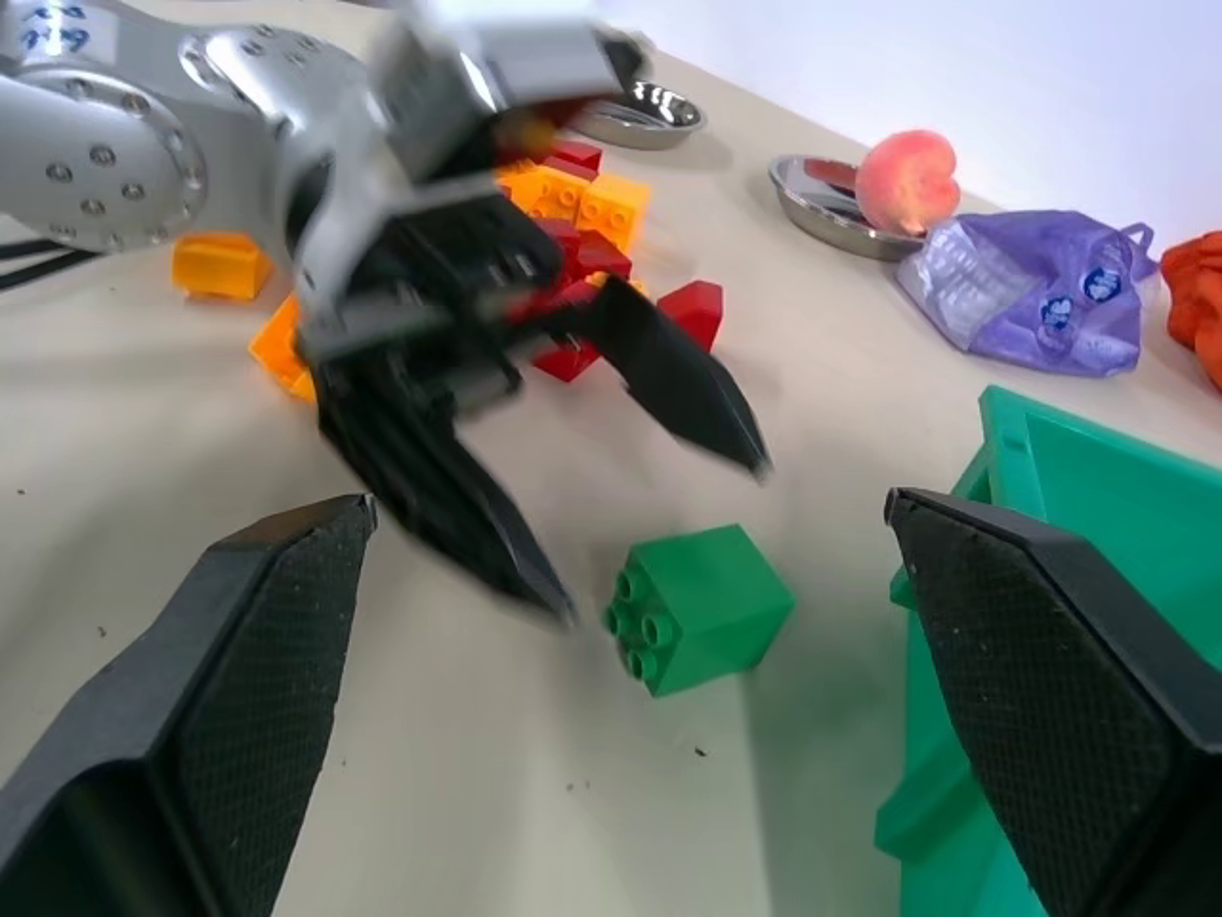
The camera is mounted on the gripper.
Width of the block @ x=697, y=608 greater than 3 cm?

Yep.

